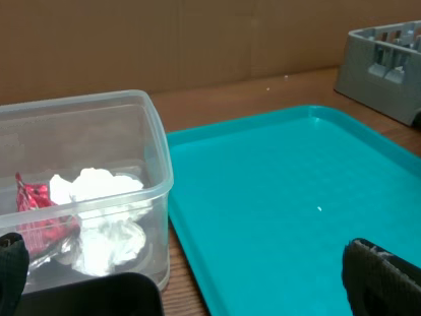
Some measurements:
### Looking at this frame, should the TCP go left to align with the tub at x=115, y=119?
yes

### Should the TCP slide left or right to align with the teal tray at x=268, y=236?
Right, I think.

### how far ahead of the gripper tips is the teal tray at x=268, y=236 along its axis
16.8 centimetres or so.

